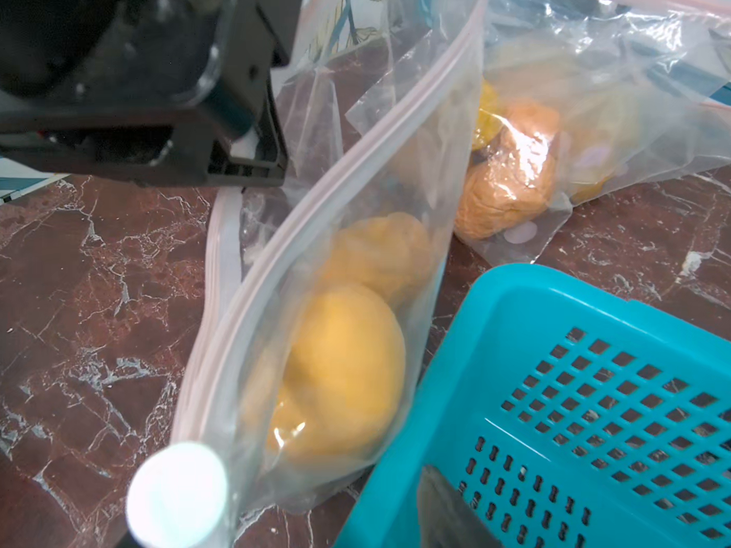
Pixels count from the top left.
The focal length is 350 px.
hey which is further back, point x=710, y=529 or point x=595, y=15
point x=595, y=15

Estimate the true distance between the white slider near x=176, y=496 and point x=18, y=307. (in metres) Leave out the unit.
0.333

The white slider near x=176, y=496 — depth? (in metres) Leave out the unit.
0.055

